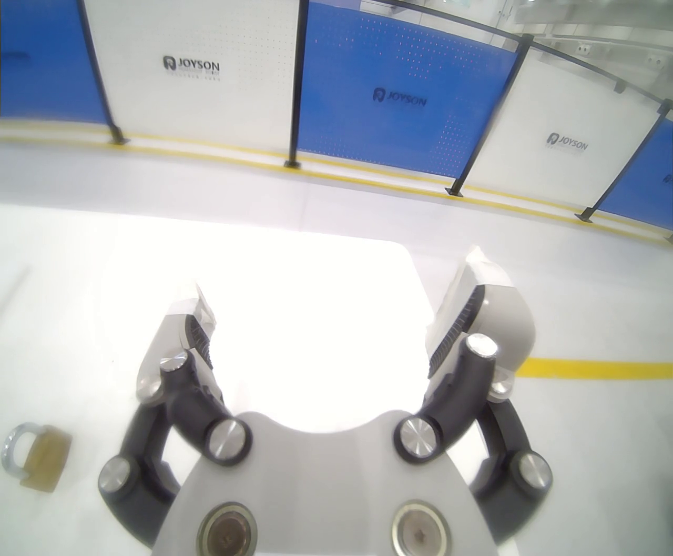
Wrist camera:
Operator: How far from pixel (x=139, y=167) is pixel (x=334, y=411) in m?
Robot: Approximately 2.31 meters
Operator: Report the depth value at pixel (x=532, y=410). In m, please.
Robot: Approximately 1.05 meters
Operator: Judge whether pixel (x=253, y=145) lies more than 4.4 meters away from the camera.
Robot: No
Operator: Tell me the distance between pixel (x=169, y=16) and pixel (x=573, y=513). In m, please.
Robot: Approximately 3.33 meters
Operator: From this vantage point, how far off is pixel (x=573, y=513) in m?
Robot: Approximately 0.78 meters
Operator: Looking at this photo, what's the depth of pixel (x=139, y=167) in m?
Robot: Approximately 1.83 meters
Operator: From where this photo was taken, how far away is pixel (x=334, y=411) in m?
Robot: Approximately 0.26 meters
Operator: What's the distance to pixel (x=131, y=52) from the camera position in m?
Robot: Approximately 1.66 meters
